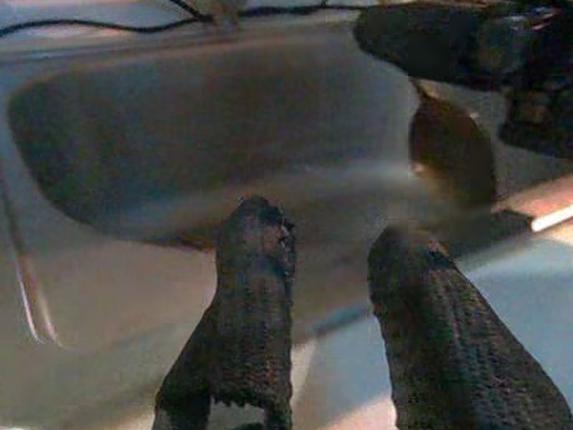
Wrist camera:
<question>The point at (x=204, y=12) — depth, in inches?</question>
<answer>21.3 in</answer>
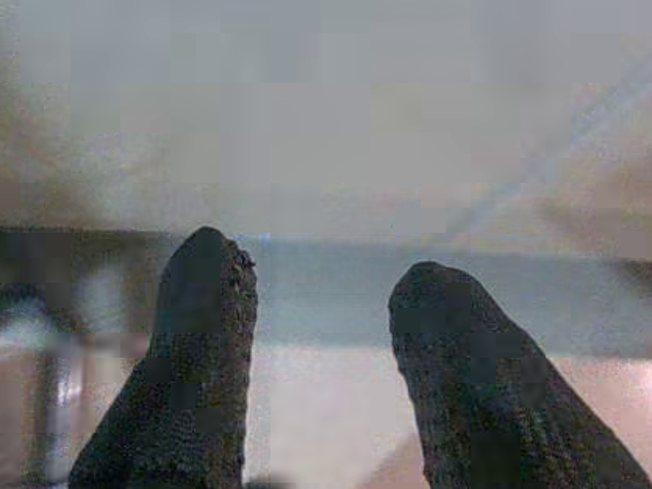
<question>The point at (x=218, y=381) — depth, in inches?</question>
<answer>2.8 in</answer>
